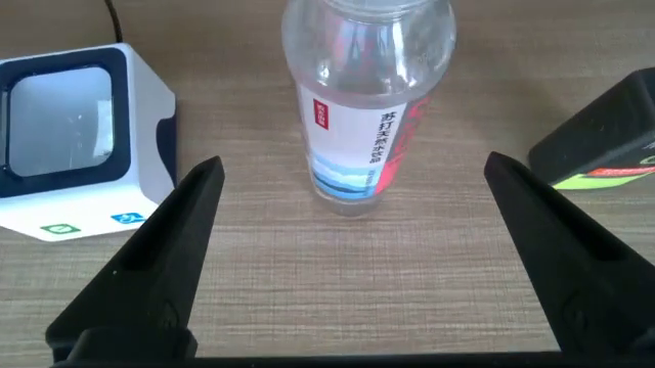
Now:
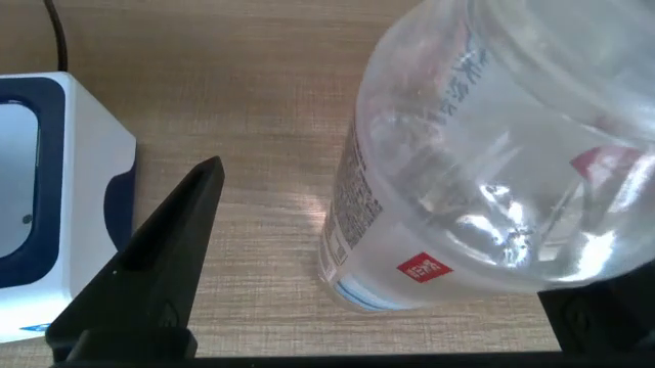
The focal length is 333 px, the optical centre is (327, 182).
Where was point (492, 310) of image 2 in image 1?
[454, 214]
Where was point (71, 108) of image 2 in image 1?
[131, 69]
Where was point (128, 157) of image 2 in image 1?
[170, 107]
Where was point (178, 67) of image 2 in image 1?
[203, 39]
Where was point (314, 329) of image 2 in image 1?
[310, 228]
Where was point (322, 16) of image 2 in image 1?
out of view
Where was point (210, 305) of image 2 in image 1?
[234, 212]
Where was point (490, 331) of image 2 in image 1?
[451, 230]
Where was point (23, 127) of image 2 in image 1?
[102, 83]
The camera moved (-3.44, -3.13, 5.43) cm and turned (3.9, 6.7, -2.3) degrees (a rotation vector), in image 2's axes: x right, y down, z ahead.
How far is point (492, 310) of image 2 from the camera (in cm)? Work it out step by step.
Match in image 1: (454, 214)
Lens distortion: small
Corrected for the turn = (454, 214) rotated by (-3.9, -6.7, 2.3) degrees = (410, 240)
Disparity in x = 410 − 492 = -82 px
Pixels from centre = 410 − 327 = 83 px
Depth = (focal length × move right − pixels from centre × move ahead) ÷ disparity = (333 × (-3.44) − 83 × 5.43) ÷ (-82) = (-1145.52 − 450.69) ÷ (-82) = -1596.21 ÷ (-82) = 19.5 cm
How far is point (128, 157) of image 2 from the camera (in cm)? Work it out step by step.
Match in image 1: (170, 107)
Lens distortion: small
Corrected for the turn = (170, 107) rotated by (-3.9, -6.7, 2.3) degrees = (125, 119)
Disparity in y = 119 − 157 = -38 px
Pixels from centre = 119 − 182 = -63 px
Depth = (focal length × move down − pixels from centre × move ahead) ÷ disparity = (333 × (-3.13) − (-63) × 5.43) ÷ (-38) = (-1042.29 − (-342.09)) ÷ (-38) = -700.2 ÷ (-38) = 18.4 cm
